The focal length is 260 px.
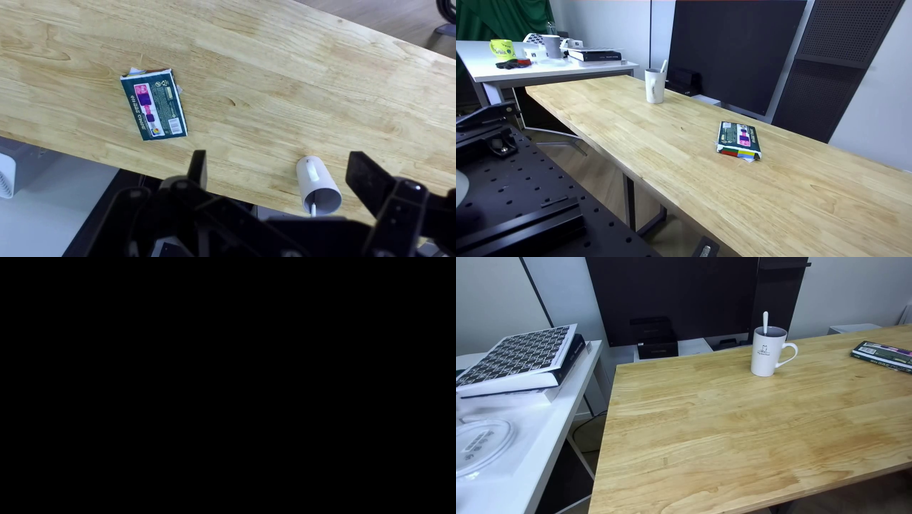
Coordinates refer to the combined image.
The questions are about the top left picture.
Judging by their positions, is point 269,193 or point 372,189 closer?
point 372,189

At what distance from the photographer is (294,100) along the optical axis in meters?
0.589

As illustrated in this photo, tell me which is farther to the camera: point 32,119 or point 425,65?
point 32,119

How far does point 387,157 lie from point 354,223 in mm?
660

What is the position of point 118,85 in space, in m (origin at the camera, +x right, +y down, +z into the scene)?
(-0.250, -0.099, 0.589)

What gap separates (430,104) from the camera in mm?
579

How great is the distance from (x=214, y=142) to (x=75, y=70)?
352 millimetres

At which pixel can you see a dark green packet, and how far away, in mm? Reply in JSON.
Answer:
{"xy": [155, 107], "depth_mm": 578}

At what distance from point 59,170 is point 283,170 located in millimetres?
1149

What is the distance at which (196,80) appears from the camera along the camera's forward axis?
22.67 inches

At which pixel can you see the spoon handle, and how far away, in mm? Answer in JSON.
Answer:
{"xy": [314, 209], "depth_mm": 579}

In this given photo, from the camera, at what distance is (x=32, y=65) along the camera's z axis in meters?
0.574

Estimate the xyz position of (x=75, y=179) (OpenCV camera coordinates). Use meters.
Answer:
(-0.754, 0.244, 1.288)

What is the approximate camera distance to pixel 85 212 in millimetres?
1188

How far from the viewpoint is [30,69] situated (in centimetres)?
57.8

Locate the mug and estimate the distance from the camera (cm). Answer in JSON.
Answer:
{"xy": [316, 174], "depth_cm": 56.0}

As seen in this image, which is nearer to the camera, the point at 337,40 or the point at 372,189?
the point at 372,189

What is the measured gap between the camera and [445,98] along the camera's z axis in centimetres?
57.1

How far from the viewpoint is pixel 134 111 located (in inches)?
22.99

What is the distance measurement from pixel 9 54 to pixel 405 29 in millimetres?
1554
